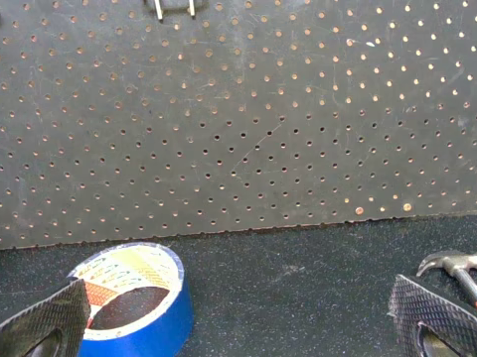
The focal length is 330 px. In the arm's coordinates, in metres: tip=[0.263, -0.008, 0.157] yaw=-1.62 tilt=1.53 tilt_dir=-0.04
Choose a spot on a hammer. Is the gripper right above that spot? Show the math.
Hammer: pixel (461, 268)
Where the gripper would land: below the picture
Offset right in the picture ≈ 0.175 m
Offset up in the picture ≈ 0.131 m
Picture right, in the arm's axes = (cos(yaw), sin(yaw)) = (cos(-1.62), sin(-1.62)) = (-0.049, -0.999)
Picture up, in the arm's axes = (-sin(yaw), cos(yaw)) = (0.999, -0.049)
Move = offset right * picture right + offset up * picture up = 0.175 * (-0.049, -0.999) + 0.131 * (0.999, -0.049) = (0.122, -0.181) m
Goal = tip + move = (0.263, -0.008) + (0.122, -0.181) = (0.385, -0.189) m
Length of the move = sqrt(0.122^2 + (-0.181)^2) = 0.218 m
Lined up (within 0.02 m)? 0.218 >= 0.02, so no
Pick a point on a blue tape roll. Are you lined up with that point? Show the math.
Blue tape roll: pixel (131, 292)
Where the gripper would land: below the picture
Offset right in the picture ≈ -0.111 m
Offset up in the picture ≈ 0.129 m
Picture right, in the arm's axes = (cos(yaw), sin(yaw)) = (cos(-1.62), sin(-1.62)) = (-0.049, -0.999)
Picture up, in the arm's axes = (-sin(yaw), cos(yaw)) = (0.999, -0.049)
Move = offset right * picture right + offset up * picture up = -0.111 * (-0.049, -0.999) + 0.129 * (0.999, -0.049) = (0.134, 0.105) m
Goal = tip + move = (0.263, -0.008) + (0.134, 0.105) = (0.397, 0.097) m
Length of the move = sqrt(0.134^2 + 0.105^2) = 0.170 m
Lined up (within 0.02 m)? 0.170 >= 0.02, so no
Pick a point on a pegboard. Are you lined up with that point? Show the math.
Pegboard: pixel (270, 118)
Where the gripper would land: below the picture
Offset right in the picture ≈ 0.022 m
Offset up in the picture ≈ 0.229 m
Picture right, in the arm's axes = (cos(yaw), sin(yaw)) = (cos(-1.62), sin(-1.62)) = (-0.049, -0.999)
Picture up, in the arm's axes = (-sin(yaw), cos(yaw)) = (0.999, -0.049)
Move = offset right * picture right + offset up * picture up = 0.022 * (-0.049, -0.999) + 0.229 * (0.999, -0.049) = (0.228, -0.033) m
Goal = tip + move = (0.263, -0.008) + (0.228, -0.033) = (0.491, -0.041) m
Length of the move = sqrt(0.228^2 + (-0.033)^2) = 0.230 m
Lined up (within 0.02 m)? 0.230 >= 0.02, so no
